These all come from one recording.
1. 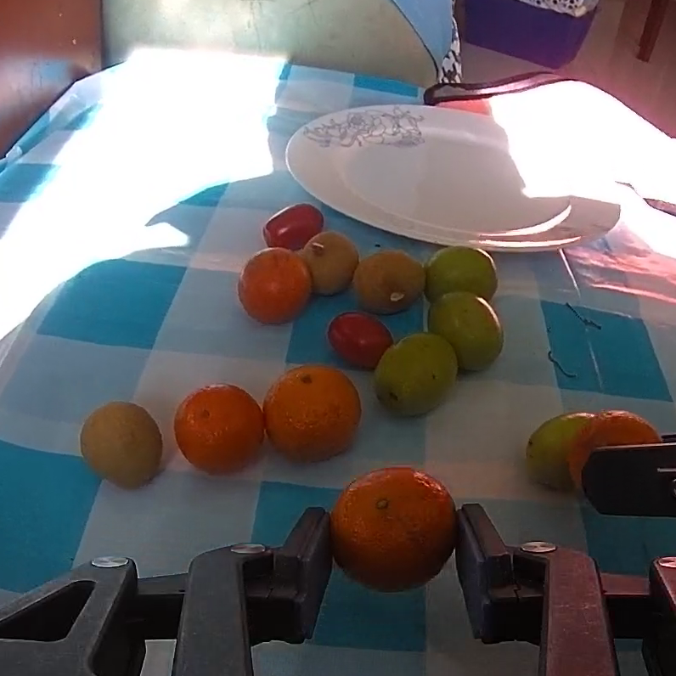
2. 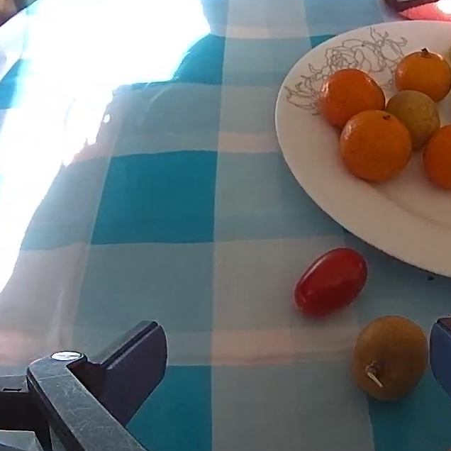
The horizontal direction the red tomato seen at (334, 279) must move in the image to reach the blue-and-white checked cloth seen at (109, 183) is left.
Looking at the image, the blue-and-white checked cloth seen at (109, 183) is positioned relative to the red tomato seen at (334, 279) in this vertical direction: up.
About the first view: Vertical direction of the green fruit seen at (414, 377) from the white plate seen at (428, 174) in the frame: down
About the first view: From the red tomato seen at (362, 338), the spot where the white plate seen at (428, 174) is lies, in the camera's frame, 3.2cm right, 10.8cm up and 13.2cm forward.
